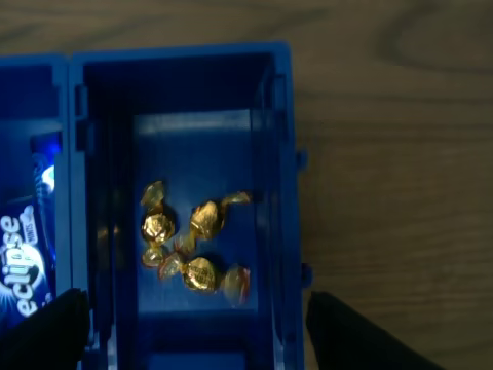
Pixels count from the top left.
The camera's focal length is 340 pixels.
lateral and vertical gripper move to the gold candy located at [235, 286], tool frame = right: 20mm, down: 88mm
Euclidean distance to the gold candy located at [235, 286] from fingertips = 128mm
